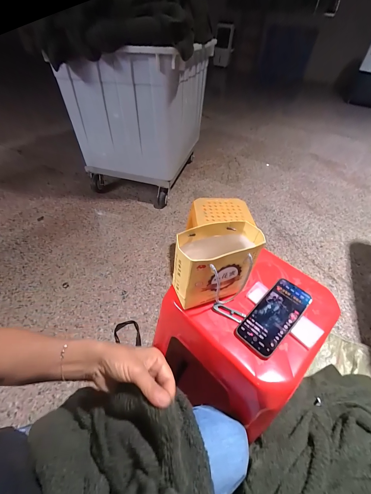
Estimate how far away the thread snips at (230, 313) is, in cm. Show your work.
Edges: (213, 305), (243, 320)
Physical size across the view ~ 6.9 cm
Size in pixels = sqrt((243 - 213)**2 + (320 - 305)**2) = 34 px
Focal length ~ 240 px
Depth = focal length * physical size / size in pixels = 240 * 6.9 / 34 = 48.7 cm
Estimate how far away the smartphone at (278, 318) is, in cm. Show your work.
Edges: (297, 286), (249, 347)
Physical size across the view ~ 15.3 cm
Size in pixels = sqrt((297 - 249)**2 + (347 - 286)**2) = 78 px
Depth = focal length * physical size / size in pixels = 240 * 15.3 / 78 = 47.1 cm
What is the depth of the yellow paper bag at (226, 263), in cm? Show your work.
Edges: (176, 244), (265, 244)
Physical size across the view ~ 18.3 cm
Size in pixels = 265 - 176 = 89 px
Depth = focal length * physical size / size in pixels = 240 * 18.3 / 89 = 49.3 cm
